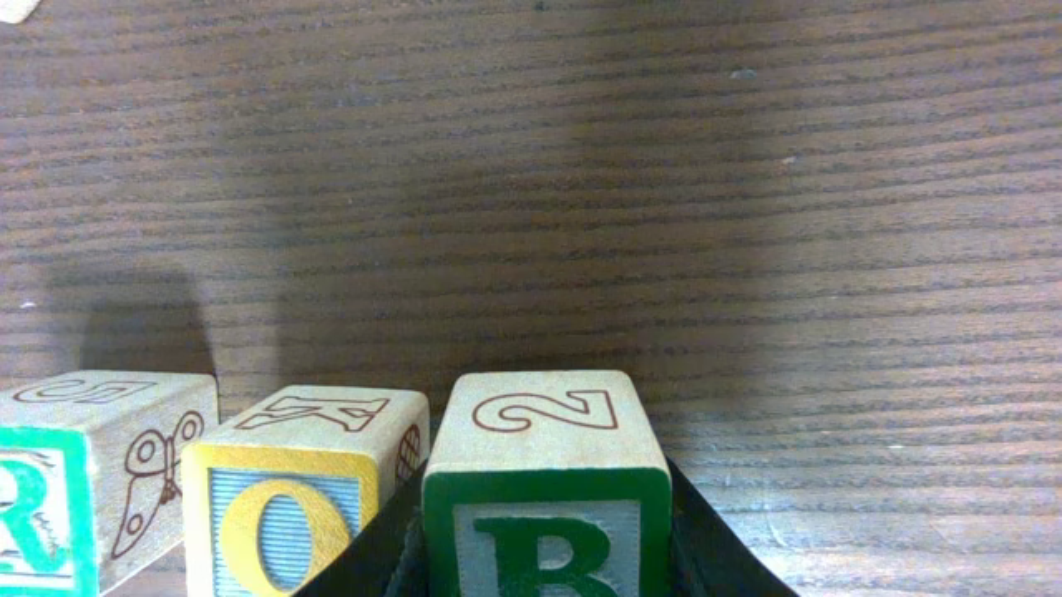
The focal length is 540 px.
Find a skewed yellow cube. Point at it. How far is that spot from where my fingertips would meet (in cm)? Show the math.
Where the fingertips would meet: at (529, 490), depth ≈ 9.5 cm
Skewed yellow cube: at (296, 470), depth ≈ 7.8 cm
Forward = object depth − fingertip depth = 7.8 − 9.5 = -1.7 cm
Right of the fingertips ≈ -3.4 cm
Down from the fingertips ≈ -0.9 cm
Distance = √(forward² + right² + down²) = √((-1.7)² + (-3.4)² + (-0.9)²) = 3.9 cm
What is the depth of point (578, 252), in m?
0.101
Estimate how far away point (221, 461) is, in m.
0.078
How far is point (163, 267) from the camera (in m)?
0.106
